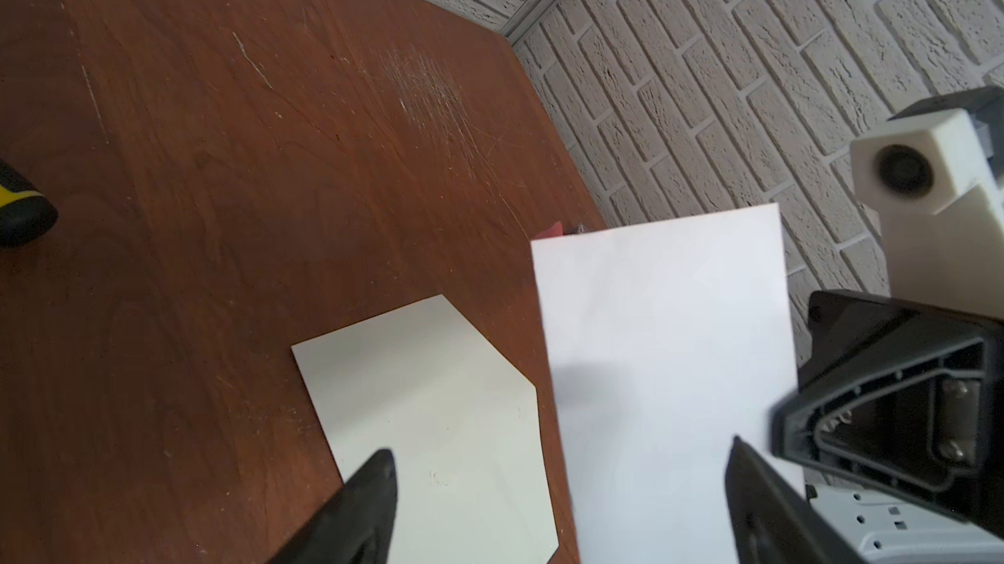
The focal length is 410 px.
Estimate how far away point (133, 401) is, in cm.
19.9
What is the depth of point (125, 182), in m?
0.238
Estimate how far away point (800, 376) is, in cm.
15.0
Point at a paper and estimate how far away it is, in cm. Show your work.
Pixel: (666, 306)
Edges: (559, 421), (796, 384)
Size in the image = sqrt((796 - 559)^2 + (421 - 384)^2) = 240 px
Actual size: about 8.2 cm
Depth = focal length * actual size / size in the image = 410 * 8.2 / 240 = 14.0 cm
